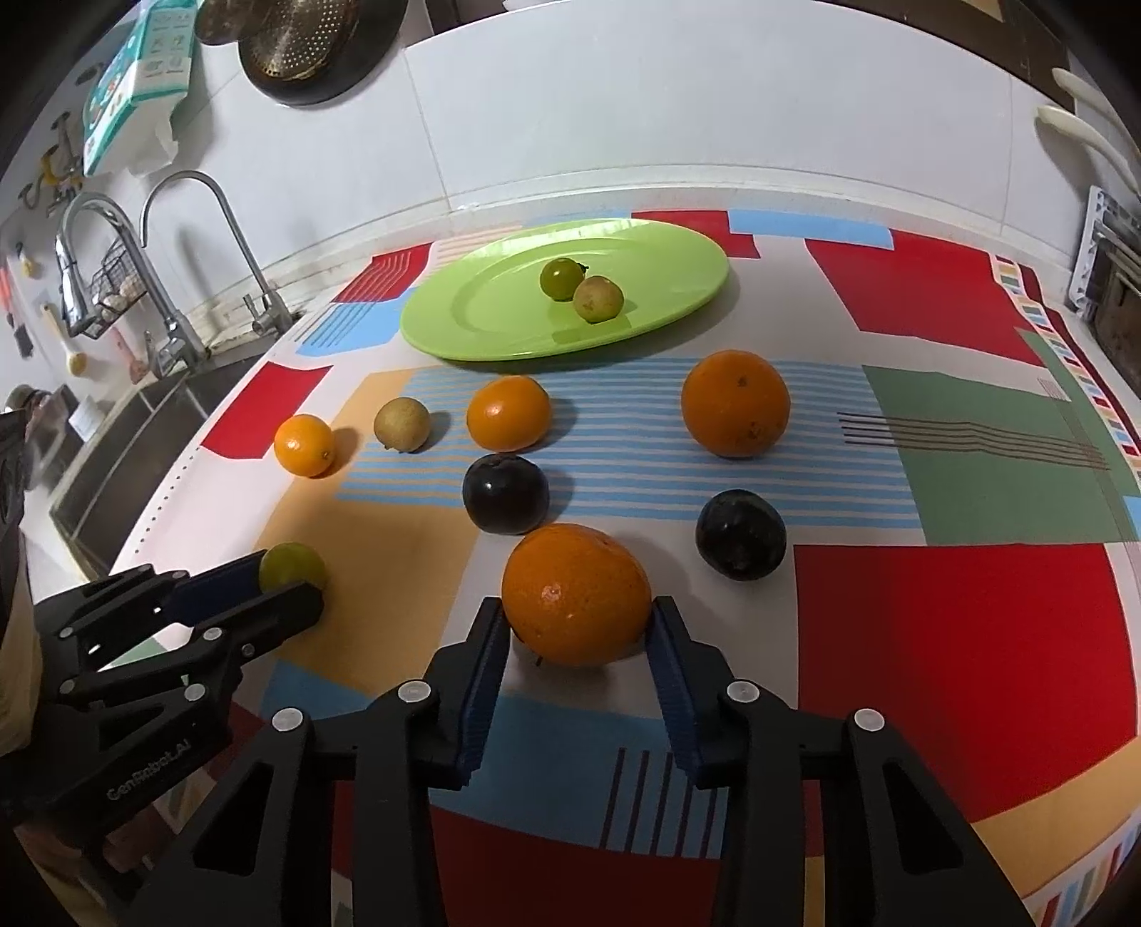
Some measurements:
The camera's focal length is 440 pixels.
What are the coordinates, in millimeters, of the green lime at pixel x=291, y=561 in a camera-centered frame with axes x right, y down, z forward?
(-109, 27, 140)

